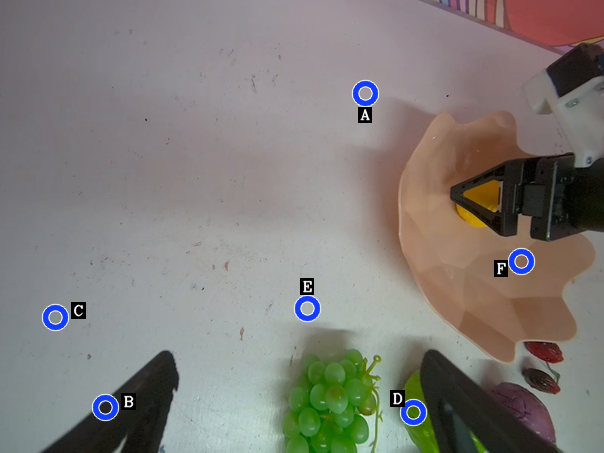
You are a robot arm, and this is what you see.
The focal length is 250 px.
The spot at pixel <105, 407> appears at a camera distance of 6.7 centimeters.
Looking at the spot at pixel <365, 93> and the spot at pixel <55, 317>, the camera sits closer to the spot at pixel <55, 317>.
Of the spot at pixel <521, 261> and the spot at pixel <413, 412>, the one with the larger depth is the spot at pixel <521, 261>.
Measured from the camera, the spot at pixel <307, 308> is 27.0 centimeters away.
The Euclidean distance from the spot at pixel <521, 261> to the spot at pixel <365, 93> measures 28.0 centimeters.
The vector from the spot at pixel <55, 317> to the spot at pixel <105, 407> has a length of 21.8 centimeters.
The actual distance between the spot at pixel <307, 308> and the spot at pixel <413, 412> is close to 13.5 centimeters.
